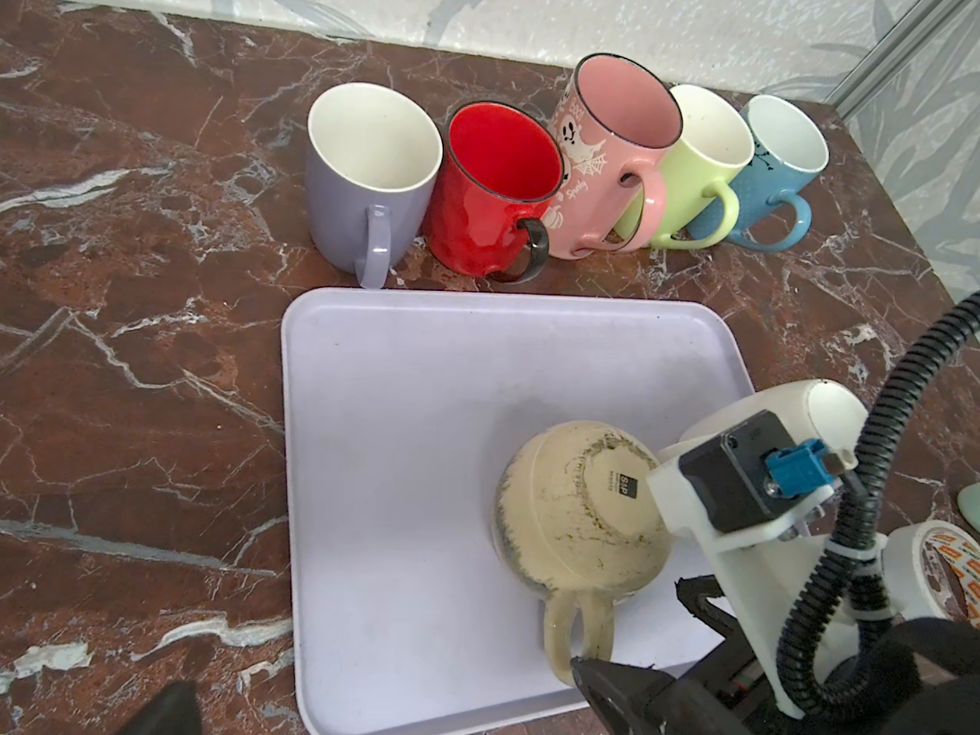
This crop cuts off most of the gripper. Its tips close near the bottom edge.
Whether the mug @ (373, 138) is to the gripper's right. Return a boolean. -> false
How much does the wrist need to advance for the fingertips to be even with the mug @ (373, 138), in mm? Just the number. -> 348
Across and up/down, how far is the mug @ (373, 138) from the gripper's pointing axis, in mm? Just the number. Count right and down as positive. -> -42, -86
